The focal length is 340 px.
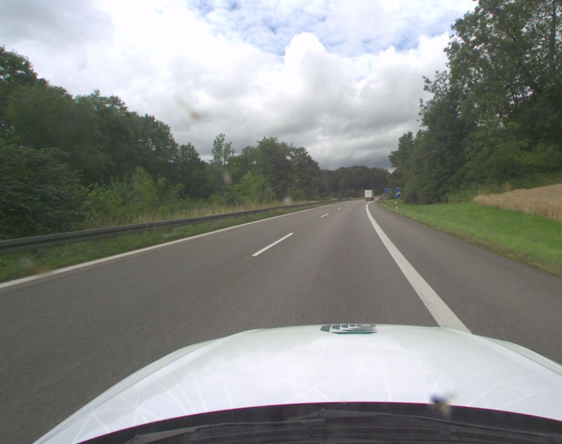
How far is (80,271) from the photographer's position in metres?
8.58

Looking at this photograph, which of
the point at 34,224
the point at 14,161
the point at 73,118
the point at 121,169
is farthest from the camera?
the point at 121,169

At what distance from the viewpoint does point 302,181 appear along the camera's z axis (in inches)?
2861

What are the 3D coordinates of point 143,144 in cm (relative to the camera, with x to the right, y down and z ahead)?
(-2441, -1420, 6749)

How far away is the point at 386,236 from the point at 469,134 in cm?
2553

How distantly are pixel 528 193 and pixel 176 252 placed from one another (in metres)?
20.9

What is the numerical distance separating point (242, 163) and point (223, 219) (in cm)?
6304

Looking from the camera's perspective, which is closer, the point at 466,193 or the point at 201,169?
the point at 466,193

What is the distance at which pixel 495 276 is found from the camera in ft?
19.0

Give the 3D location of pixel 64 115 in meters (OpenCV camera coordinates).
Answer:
(-16.72, -8.49, 30.15)

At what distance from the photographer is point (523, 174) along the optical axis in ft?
81.9

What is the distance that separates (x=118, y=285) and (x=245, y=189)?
58691 mm

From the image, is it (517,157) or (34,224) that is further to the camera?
(517,157)

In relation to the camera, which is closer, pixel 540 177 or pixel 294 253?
pixel 294 253

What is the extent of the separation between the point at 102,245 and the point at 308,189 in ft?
204

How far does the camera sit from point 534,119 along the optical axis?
2612 centimetres

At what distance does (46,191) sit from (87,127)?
71.7 ft

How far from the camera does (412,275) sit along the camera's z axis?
20.8 ft

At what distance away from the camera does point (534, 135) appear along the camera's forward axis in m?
27.0

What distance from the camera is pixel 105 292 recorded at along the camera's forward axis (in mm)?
6488

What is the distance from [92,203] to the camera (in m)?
14.8

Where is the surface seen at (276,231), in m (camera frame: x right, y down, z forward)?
(-0.07, 0.40, 16.29)

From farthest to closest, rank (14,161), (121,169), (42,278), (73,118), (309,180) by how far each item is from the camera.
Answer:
(309,180)
(121,169)
(73,118)
(14,161)
(42,278)
